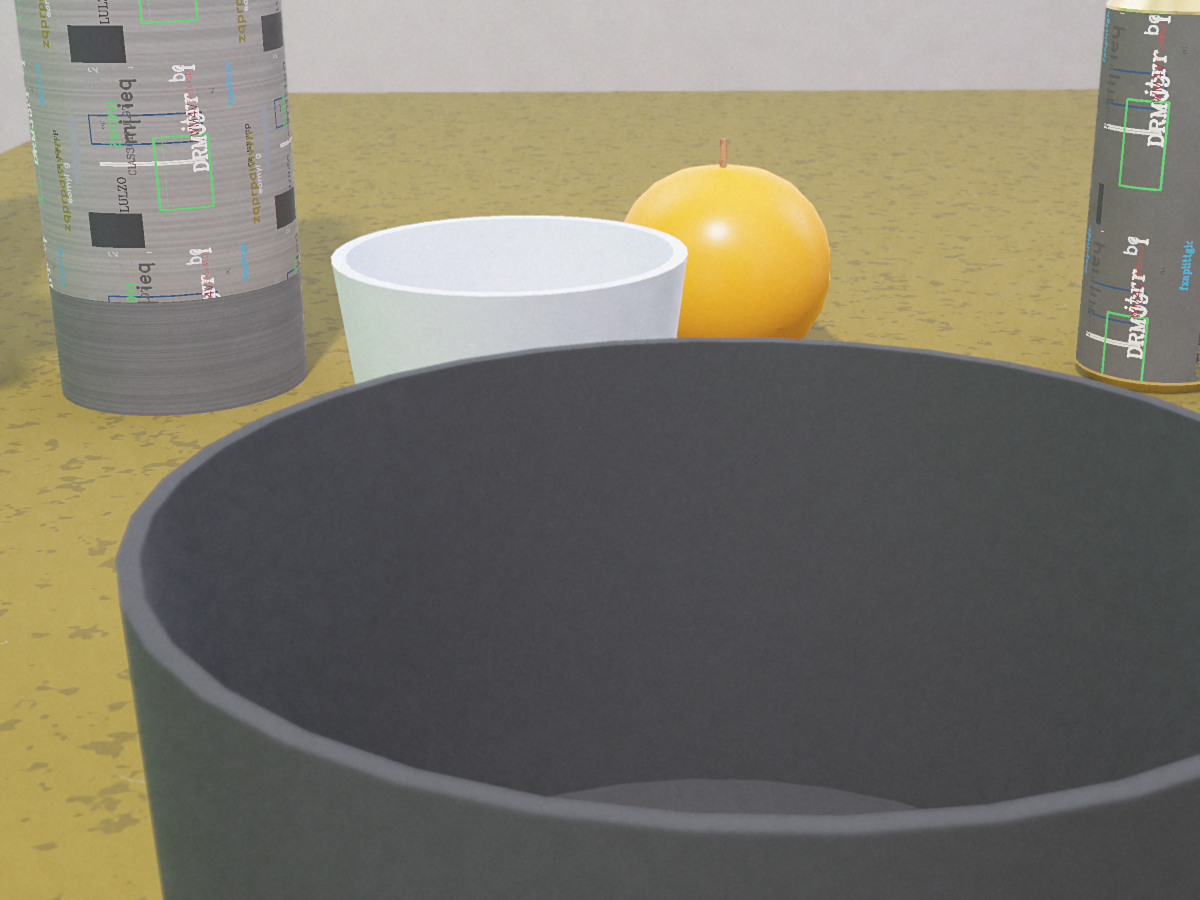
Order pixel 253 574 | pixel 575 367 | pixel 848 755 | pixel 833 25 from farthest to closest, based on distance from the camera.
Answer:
pixel 833 25 → pixel 848 755 → pixel 575 367 → pixel 253 574

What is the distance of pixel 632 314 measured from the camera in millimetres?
355

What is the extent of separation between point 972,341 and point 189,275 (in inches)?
11.66

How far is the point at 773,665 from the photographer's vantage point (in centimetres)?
33.3

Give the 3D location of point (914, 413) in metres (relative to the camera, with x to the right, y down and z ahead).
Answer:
(0.057, -0.007, 0.309)

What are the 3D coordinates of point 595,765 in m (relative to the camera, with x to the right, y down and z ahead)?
(-0.001, 0.063, 0.338)

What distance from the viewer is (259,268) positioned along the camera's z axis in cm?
58.1

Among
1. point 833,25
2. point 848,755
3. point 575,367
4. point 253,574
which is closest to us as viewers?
point 253,574

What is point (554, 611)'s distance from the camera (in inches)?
12.80

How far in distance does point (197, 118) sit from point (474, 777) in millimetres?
303

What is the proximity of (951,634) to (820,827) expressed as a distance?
165 mm

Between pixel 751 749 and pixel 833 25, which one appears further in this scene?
pixel 833 25

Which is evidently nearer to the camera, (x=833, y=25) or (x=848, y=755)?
(x=848, y=755)

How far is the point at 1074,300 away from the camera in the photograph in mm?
714

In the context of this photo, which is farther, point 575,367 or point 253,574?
point 575,367

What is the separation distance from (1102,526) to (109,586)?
267 mm

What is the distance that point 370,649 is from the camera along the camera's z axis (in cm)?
30.2

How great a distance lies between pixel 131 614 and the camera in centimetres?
20.4

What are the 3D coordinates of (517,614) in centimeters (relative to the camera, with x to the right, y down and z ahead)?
(-1.6, 3.1, 32.2)

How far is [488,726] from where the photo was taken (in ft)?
1.068

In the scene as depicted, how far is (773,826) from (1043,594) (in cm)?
15.8

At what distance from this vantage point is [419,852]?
16.8 centimetres
